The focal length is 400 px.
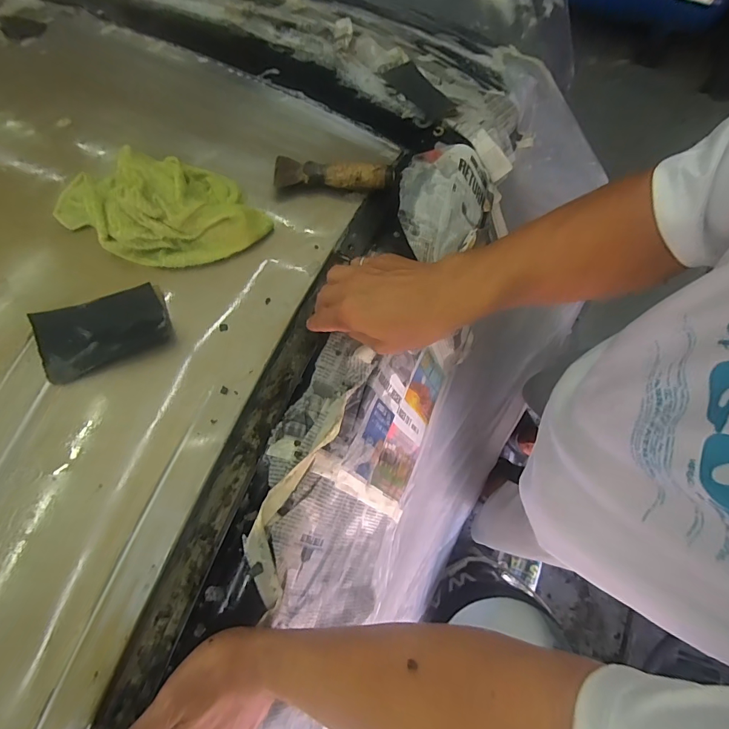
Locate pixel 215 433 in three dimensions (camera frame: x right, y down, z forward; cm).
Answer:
(-14.0, 6.5, 37.4)

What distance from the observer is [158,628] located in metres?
0.34

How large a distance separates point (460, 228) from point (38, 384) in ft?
1.65

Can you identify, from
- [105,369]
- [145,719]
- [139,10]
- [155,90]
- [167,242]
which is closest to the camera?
[145,719]

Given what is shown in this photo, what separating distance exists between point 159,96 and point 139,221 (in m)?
0.24

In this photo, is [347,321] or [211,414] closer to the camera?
[347,321]

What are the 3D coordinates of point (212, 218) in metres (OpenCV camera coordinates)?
(-0.156, -0.150, 0.409)

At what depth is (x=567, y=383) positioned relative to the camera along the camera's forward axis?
1.889 ft

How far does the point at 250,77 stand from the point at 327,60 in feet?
0.47

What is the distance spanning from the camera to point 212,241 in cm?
41.5

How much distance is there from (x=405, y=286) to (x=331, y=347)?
0.378ft

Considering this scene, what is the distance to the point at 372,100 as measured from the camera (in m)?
0.59

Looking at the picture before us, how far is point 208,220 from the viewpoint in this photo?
0.41 meters

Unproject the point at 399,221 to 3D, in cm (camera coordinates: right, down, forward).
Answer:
(4.2, -17.0, 47.5)

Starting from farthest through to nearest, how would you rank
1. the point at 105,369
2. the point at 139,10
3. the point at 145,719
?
1. the point at 139,10
2. the point at 105,369
3. the point at 145,719

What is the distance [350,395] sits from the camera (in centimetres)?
39.6

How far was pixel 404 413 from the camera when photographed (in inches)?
20.54

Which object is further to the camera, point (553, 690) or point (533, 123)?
point (533, 123)

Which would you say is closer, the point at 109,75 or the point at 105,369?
the point at 105,369

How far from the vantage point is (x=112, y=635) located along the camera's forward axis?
0.32 metres

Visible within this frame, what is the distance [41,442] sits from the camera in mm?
353

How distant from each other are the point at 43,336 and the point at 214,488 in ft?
0.69

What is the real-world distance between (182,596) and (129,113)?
55.6 centimetres
